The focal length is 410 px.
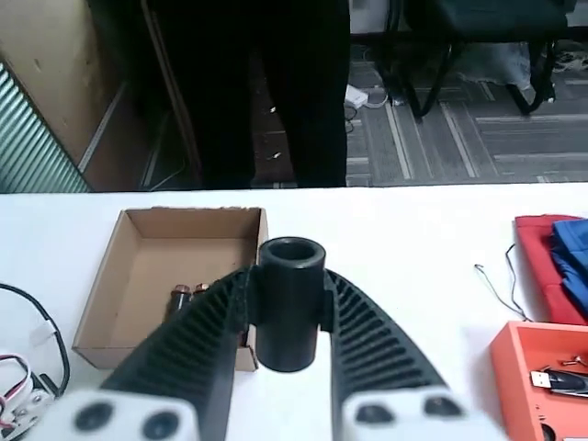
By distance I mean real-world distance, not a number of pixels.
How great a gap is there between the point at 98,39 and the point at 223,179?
2.353ft

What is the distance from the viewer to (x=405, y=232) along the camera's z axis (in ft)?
1.511

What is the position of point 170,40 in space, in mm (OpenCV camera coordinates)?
(-256, -349, 806)

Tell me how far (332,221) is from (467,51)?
64.20 inches

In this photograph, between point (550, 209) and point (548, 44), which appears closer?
point (550, 209)

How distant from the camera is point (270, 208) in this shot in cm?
49.2

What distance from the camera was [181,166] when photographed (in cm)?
157.9

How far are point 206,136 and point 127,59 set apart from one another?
0.801m

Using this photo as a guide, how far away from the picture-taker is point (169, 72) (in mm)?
1192

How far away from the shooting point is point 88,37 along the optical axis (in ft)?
4.272

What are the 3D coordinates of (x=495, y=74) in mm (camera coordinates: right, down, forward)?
(786, -594, 1694)

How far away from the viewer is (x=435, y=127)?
156.7cm

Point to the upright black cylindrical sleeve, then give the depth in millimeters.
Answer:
(291, 317), 141 millimeters

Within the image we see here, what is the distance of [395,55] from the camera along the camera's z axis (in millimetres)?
1882

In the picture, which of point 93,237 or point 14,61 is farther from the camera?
point 14,61

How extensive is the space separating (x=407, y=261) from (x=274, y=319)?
0.319 meters

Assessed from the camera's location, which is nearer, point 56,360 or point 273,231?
point 56,360

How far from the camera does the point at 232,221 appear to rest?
0.442m
